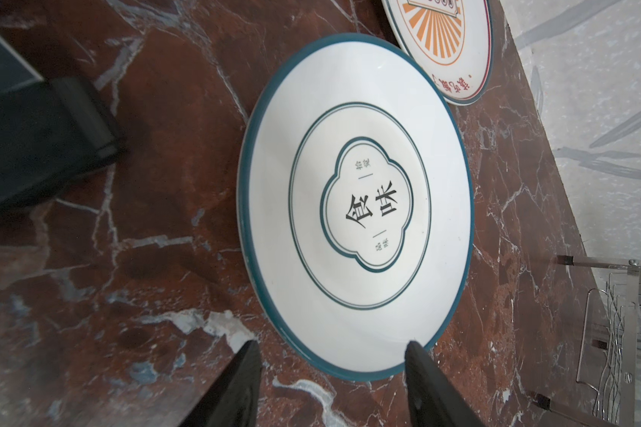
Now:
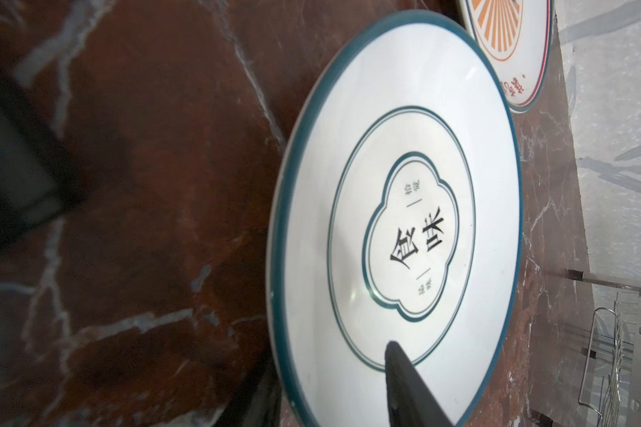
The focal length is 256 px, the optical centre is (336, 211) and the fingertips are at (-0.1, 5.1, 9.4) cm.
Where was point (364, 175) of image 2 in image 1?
[318, 151]
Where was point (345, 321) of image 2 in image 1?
[308, 261]
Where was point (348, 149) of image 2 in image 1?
[301, 132]
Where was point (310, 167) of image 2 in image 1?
[267, 139]
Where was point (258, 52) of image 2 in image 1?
[233, 70]
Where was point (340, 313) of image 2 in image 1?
[303, 254]
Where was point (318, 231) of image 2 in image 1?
[279, 188]
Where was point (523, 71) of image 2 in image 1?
[469, 72]
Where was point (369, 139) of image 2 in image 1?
[320, 125]
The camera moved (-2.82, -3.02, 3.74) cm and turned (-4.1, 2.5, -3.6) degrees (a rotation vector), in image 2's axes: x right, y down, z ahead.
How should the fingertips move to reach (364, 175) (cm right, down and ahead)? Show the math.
Same point in image 1: (318, 151)
Lens distortion: small
With the camera's turn undone = (318, 151) rotated by (4.1, -2.5, 3.6) degrees = (311, 130)
Shift in x = 311 - 364 = -53 px
Pixels from centre = 311 - 336 = -25 px
Depth = (focal length * move right - pixels from centre * move ahead) / shift = (256 * (-2.82) - (-25) * 3.74) / (-53) = (-721.92 - (-93.5)) / (-53) = -628.42 / (-53) = 11.9 cm
Right of the camera = (x - centre x) * depth / focal length = (364 - 336) * 11.9 / 256 = 1.3 cm
Down from the camera = (y - centre y) * depth / focal length = (175 - 211) * 11.9 / 256 = -1.7 cm
From the fingertips = (right, down, depth) - fingertips = (1.3, -1.7, 11.9) - (-0.1, 5.1, 9.4) = (1.4, -6.8, 2.5) cm
Is that point where the fingertips would close? no
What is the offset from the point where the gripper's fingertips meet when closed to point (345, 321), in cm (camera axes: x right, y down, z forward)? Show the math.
Same point in image 1: (308, 261)
Lens distortion: small
With the camera's turn undone = (308, 261) rotated by (4.1, -2.5, 3.6) degrees = (295, 240)
Shift in y = 240 - 321 = -81 px
Pixels from centre = 240 - 211 = 29 px
Depth = (focal length * move down - pixels from centre * move ahead) / shift = (256 * (-3.02) - 29 * 3.74) / (-81) = (-773.12 - 108.46) / (-81) = -881.58 / (-81) = 10.9 cm
Right of the camera: about 0.4 cm
Down from the camera: about 4.4 cm
From the fingertips = (right, down, depth) - fingertips = (0.4, 4.4, 10.9) - (-0.1, 5.1, 9.4) = (0.5, -0.7, 1.5) cm
Is that point where the fingertips would close? no
